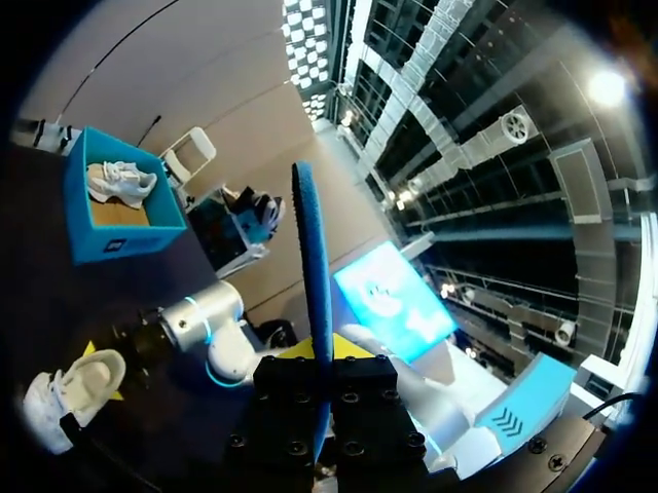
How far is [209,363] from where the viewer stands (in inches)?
14.80

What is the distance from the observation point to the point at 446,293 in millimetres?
6302

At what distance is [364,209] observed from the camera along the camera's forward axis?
7.695ft

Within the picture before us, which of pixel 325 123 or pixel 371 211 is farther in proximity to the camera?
pixel 325 123

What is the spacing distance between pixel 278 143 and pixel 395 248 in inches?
71.19

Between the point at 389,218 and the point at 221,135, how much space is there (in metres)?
6.037

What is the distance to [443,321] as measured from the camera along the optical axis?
1.444 m

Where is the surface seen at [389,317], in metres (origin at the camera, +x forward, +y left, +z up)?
(1.623, -0.491, -0.525)

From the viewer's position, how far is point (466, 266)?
522.2cm

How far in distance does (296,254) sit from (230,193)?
0.934 metres

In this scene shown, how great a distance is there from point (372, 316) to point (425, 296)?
45.8cm

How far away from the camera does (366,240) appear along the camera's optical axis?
230.2cm

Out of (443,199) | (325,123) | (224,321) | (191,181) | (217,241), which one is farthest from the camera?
(325,123)

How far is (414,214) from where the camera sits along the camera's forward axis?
249.03 inches

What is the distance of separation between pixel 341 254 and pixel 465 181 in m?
3.547

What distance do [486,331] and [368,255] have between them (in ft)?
19.047

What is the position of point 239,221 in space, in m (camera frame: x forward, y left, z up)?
(1.816, 0.783, 0.270)

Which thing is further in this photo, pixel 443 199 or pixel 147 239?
pixel 443 199

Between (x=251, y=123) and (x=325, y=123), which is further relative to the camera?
(x=325, y=123)

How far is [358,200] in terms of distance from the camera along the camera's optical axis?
2.356 metres

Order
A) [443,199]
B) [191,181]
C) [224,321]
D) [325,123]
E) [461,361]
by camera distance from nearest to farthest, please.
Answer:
1. [224,321]
2. [191,181]
3. [461,361]
4. [443,199]
5. [325,123]

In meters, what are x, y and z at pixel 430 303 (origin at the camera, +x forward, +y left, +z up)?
(1.552, -0.815, -0.410)

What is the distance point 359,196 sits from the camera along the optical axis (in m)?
2.363
